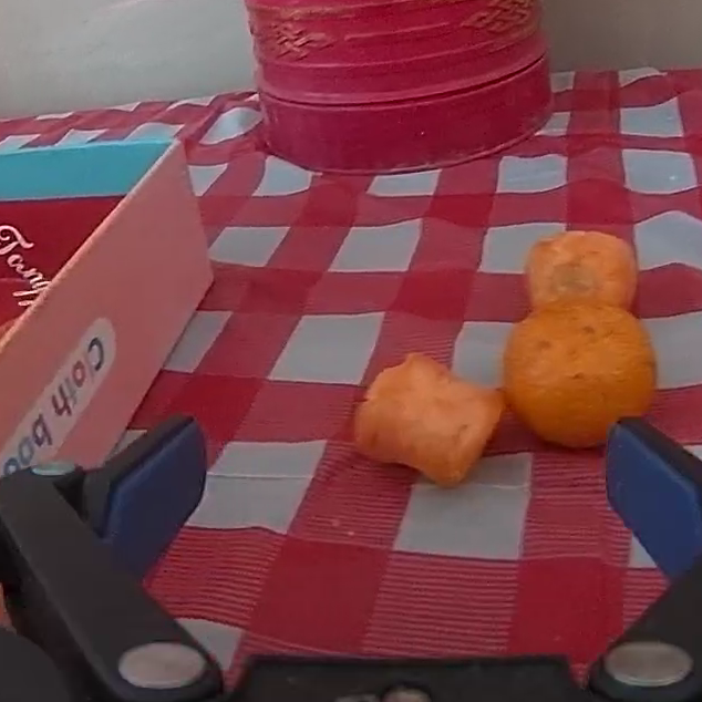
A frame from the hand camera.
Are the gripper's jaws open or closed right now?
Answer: They're open.
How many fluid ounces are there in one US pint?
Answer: 16 US fluid ounces
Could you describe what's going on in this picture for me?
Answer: An open gripper with blue pads hovers over a table covered in a checkered cloth, where a round orange fruit sits with two rough orange chunks. A pink box with lettering on its side stands on the left. At the back is a reddish-pink round container with raised decoration.
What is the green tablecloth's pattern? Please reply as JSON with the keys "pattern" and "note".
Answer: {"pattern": "checkered", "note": "The tablecloth is red and white, not green."}
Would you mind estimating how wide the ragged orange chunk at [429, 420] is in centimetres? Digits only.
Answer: 3.2
